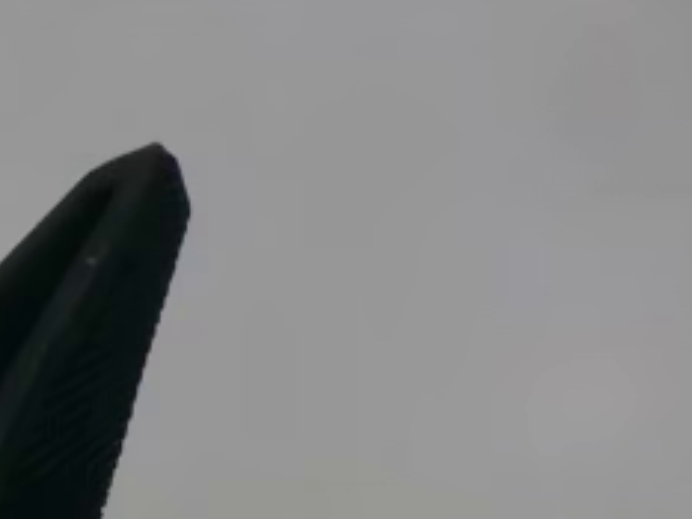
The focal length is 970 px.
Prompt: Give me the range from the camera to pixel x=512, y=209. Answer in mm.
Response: ~326 millimeters

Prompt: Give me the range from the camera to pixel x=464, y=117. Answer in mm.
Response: ~360 millimeters

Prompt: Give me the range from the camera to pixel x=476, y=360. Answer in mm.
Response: ~282 millimeters

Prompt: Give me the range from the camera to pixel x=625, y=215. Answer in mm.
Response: ~323 millimeters

